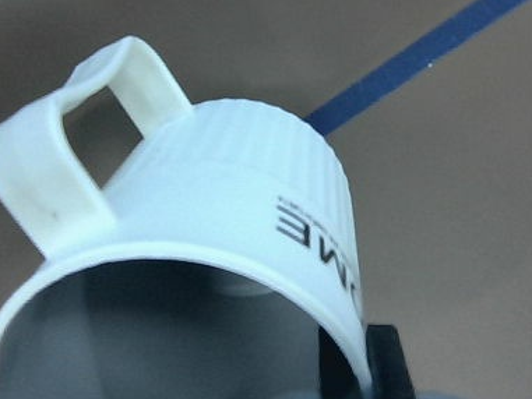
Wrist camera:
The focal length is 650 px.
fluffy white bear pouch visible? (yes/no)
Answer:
no
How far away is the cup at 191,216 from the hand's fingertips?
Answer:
2.4 inches from the fingertips.
